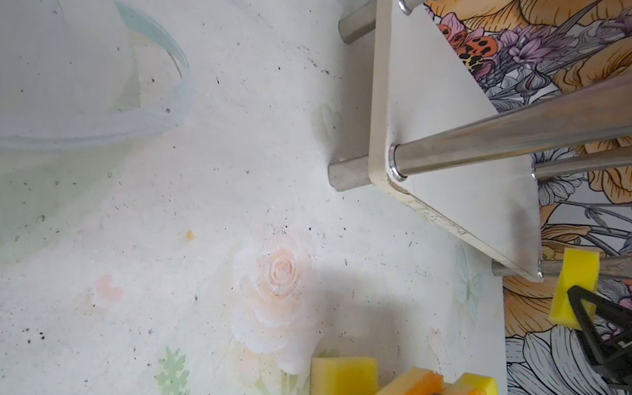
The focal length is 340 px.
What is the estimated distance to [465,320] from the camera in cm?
53.8

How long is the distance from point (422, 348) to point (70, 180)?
1.352 ft

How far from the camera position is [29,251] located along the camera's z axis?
0.471 feet

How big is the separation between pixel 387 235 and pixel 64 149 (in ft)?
1.069

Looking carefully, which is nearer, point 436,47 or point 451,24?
point 436,47

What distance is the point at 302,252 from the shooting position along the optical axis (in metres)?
0.293

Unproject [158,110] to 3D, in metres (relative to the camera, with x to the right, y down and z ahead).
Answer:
(-0.102, -0.052, 0.210)

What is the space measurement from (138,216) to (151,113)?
6.3 centimetres

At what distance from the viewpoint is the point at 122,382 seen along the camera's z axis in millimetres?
166

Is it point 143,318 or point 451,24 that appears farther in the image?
point 451,24

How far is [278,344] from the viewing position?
257 mm

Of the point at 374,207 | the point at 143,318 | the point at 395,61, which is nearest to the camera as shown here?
the point at 143,318

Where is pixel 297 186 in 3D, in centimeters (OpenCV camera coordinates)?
(-1.8, -0.8, 30.0)

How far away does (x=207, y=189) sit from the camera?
22.9 cm

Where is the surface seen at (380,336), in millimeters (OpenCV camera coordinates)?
(65, 138, 365)

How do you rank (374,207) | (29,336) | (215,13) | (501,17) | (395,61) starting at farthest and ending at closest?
(501,17) > (374,207) > (395,61) > (215,13) > (29,336)

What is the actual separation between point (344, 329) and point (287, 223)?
0.114 m

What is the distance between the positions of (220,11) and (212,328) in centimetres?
22.2

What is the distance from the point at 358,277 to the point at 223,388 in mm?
178

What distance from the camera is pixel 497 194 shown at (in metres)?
0.497

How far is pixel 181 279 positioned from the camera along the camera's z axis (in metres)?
0.202

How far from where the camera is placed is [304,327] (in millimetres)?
280

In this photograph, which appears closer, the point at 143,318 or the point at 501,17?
the point at 143,318
